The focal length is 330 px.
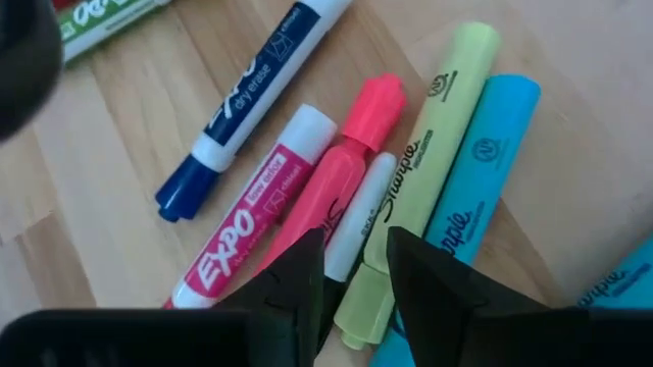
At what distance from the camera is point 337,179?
0.121m

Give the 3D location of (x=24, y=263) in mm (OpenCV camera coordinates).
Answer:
(-150, 38, 162)

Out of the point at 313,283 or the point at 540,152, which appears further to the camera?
the point at 540,152

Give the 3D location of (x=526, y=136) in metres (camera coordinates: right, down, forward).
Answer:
(0.074, -0.019, 0.123)

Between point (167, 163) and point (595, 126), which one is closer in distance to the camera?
point (595, 126)

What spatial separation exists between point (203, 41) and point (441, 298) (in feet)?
0.498

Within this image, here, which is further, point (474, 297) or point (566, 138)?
point (566, 138)

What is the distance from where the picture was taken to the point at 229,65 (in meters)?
0.152

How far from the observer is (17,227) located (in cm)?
16.5

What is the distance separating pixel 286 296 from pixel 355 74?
104mm

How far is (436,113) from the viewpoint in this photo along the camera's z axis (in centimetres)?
11.4

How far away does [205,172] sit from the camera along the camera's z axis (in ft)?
0.434

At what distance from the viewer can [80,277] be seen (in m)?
0.155

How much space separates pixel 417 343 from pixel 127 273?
5.24 inches

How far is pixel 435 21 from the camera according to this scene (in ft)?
0.443

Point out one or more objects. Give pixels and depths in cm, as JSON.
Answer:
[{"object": "slim white-barrelled marker", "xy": [366, 208], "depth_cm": 12.1}, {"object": "pink highlighter", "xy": [337, 173], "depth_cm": 12.1}, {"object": "yellow highlighter", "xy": [434, 144], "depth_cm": 11.3}]

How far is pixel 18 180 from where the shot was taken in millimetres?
168

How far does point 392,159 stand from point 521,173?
0.159 ft
